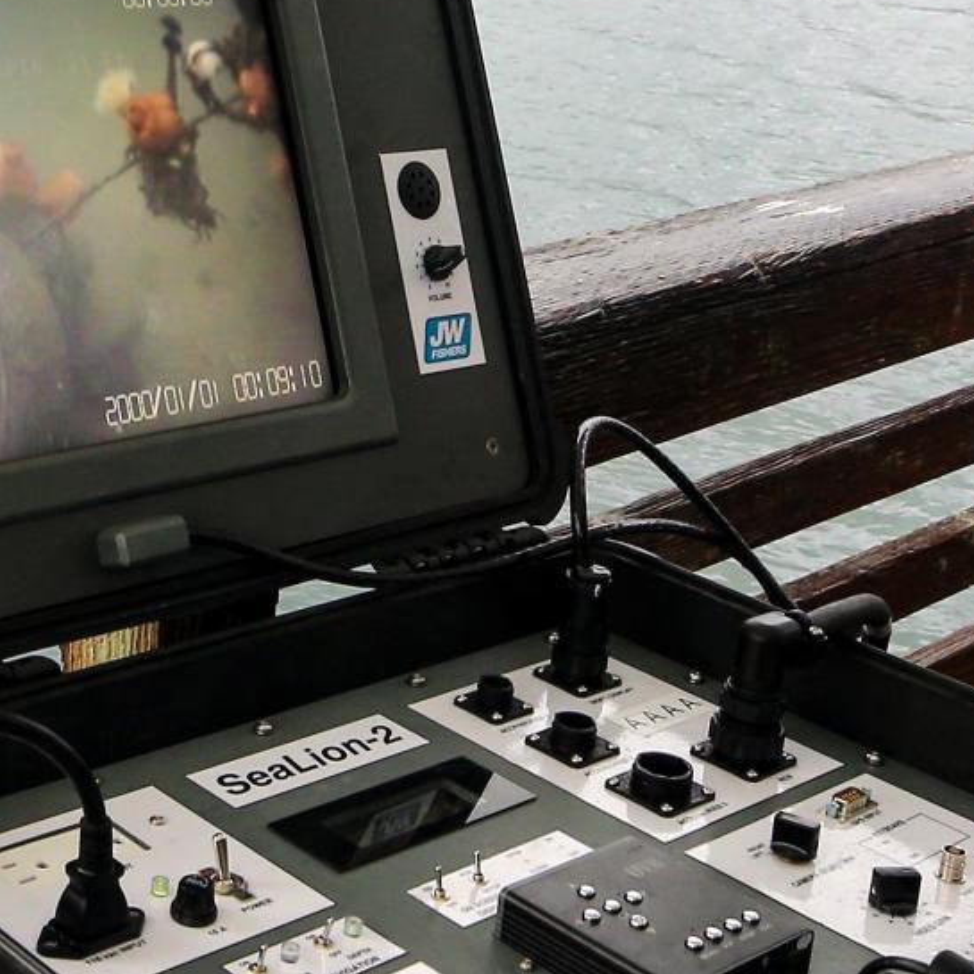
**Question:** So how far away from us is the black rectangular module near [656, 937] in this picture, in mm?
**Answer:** 1420

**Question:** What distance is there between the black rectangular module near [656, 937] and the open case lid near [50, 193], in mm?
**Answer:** 544

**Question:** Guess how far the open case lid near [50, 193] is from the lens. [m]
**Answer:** 1.617

